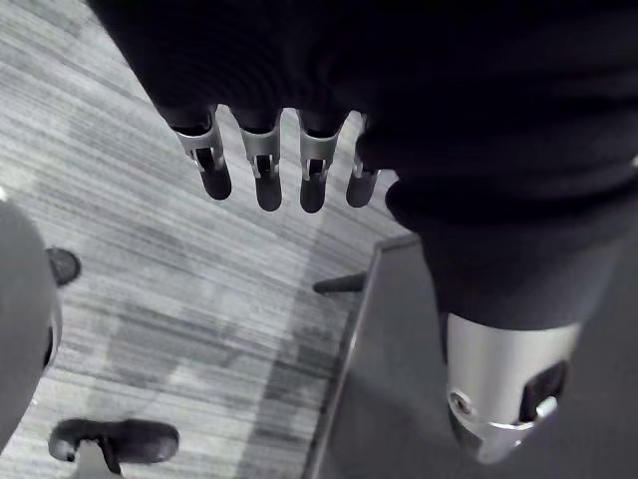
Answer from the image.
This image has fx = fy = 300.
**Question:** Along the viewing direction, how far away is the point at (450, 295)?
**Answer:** Approximately 8.7 centimetres.

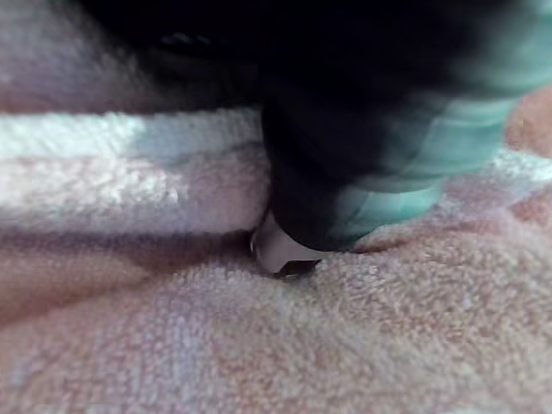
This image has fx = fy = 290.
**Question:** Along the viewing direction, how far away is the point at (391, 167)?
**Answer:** Approximately 7.3 centimetres.

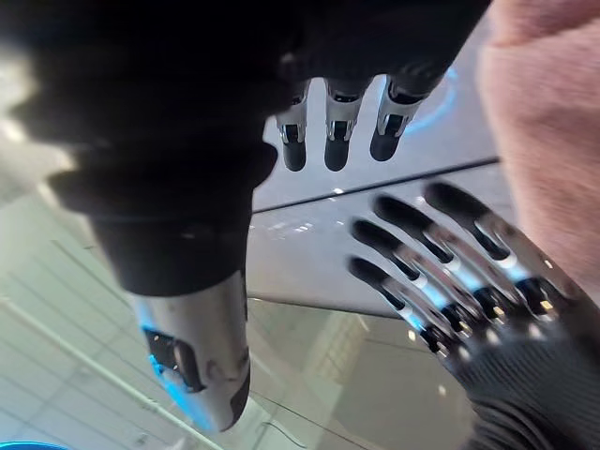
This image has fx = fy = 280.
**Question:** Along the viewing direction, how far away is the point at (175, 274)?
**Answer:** Approximately 6.2 centimetres.

